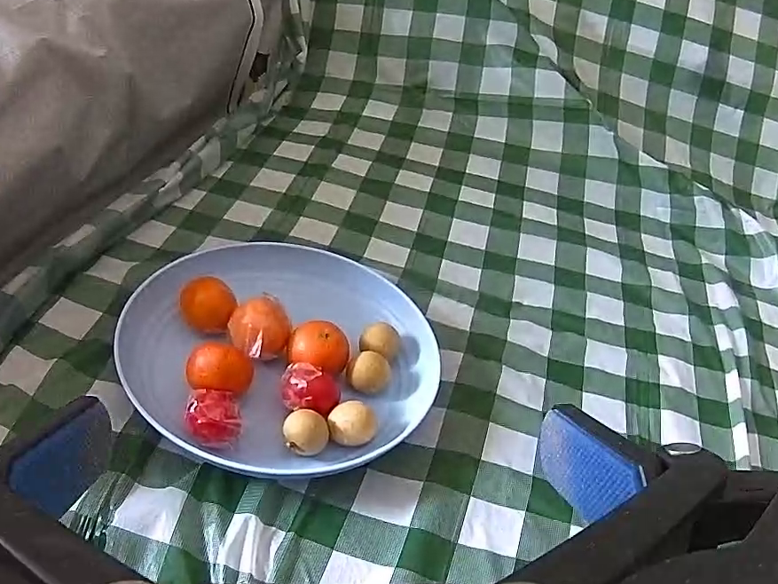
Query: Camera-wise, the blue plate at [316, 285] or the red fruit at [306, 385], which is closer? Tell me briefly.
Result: The red fruit sits closer.
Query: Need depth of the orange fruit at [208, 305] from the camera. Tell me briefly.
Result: Around 406 mm.
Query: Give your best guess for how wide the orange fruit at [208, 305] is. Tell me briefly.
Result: About 35 mm, judging by the image.
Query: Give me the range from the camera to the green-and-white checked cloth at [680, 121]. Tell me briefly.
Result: 654 mm.
